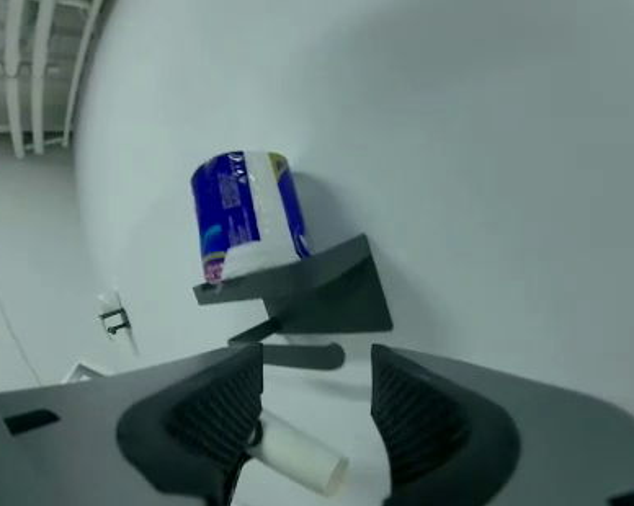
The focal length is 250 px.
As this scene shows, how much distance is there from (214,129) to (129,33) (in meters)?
0.710

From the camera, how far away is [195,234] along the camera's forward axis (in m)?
0.401

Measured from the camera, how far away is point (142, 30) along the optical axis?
432 millimetres

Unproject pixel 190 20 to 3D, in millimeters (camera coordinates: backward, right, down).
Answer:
(-306, -234, -419)

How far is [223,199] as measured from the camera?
0.184 meters

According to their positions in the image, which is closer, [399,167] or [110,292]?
[399,167]

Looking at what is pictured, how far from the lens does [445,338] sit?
0.657ft

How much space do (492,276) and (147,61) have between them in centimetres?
77.3

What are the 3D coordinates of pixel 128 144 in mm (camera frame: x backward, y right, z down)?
(-550, -531, -292)

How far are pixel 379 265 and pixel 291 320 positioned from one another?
13.9 centimetres

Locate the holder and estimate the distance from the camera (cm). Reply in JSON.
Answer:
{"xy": [308, 283], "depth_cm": 15.6}

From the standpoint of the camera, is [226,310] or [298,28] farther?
[226,310]

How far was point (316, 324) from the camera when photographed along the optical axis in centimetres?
27.9

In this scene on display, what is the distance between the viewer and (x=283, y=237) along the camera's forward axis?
0.634 feet

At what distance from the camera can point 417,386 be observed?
67 mm

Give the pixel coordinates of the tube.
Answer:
(291,456)

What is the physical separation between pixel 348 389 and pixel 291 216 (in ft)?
0.703

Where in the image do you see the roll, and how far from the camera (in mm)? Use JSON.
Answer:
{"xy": [242, 217], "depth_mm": 183}

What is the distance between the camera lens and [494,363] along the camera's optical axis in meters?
0.178

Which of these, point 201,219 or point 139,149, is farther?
point 139,149
